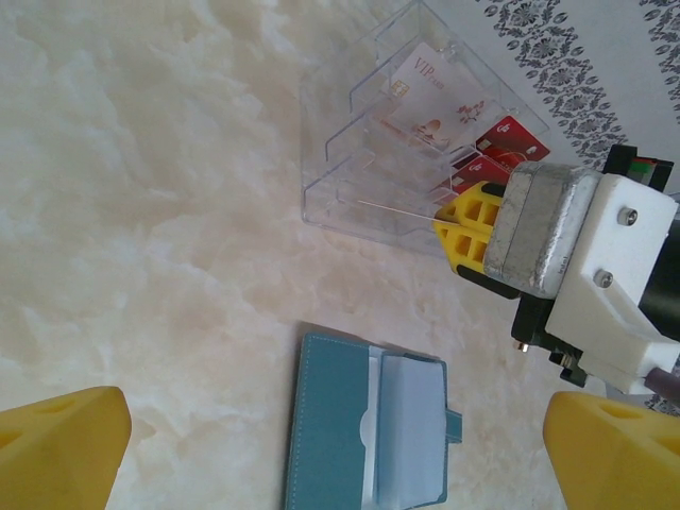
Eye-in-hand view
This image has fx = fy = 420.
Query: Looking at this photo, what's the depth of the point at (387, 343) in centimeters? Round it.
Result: 30 cm
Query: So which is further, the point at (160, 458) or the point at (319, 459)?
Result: the point at (319, 459)
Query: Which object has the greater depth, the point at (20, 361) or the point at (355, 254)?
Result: the point at (355, 254)
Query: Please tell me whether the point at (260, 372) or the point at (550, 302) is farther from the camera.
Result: the point at (260, 372)
